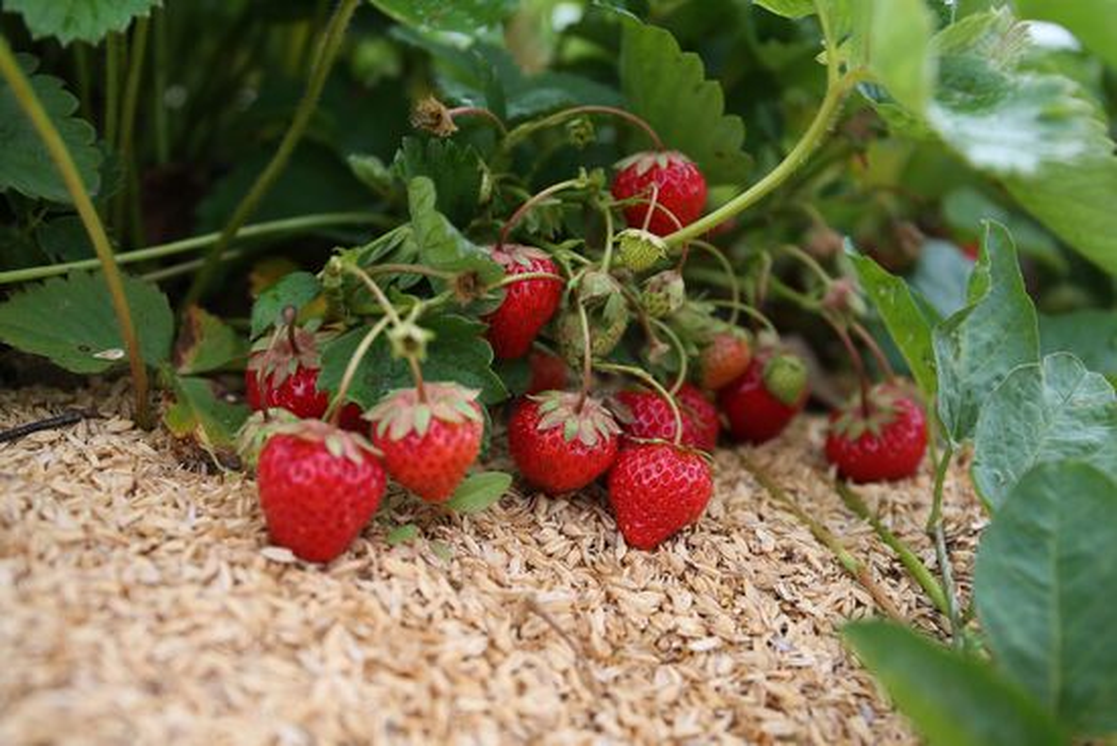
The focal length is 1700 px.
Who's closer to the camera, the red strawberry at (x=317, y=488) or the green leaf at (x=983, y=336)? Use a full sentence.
Between the red strawberry at (x=317, y=488) and the green leaf at (x=983, y=336), the one that comes first in depth is the red strawberry.
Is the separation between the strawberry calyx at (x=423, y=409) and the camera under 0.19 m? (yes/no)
No
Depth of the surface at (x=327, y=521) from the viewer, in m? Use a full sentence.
From the look of it, the surface at (x=327, y=521) is 0.409 m from the camera.
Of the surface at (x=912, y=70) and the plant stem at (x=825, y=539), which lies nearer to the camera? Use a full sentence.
Of the surface at (x=912, y=70) and the plant stem at (x=825, y=539), the shallower in depth is the surface at (x=912, y=70).
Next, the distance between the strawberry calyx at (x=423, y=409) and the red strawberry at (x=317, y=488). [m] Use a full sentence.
The vector from the strawberry calyx at (x=423, y=409) to the red strawberry at (x=317, y=488) has a length of 0.032 m.
